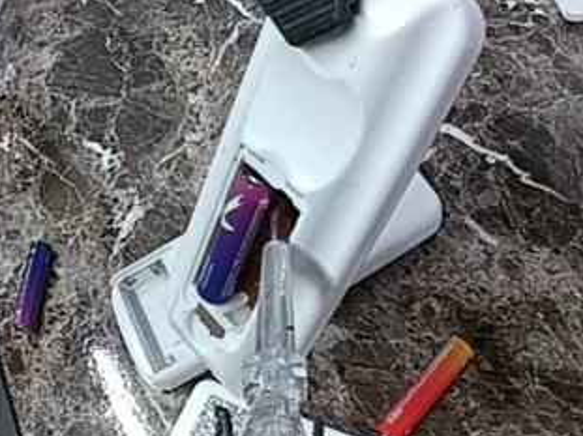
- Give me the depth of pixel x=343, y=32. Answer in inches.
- around 5.0 in
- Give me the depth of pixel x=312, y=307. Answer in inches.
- around 6.0 in
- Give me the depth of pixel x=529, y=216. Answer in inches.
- around 9.7 in
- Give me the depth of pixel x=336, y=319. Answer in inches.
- around 9.6 in
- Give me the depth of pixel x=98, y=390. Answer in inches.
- around 9.8 in
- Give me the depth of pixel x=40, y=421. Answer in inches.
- around 9.7 in
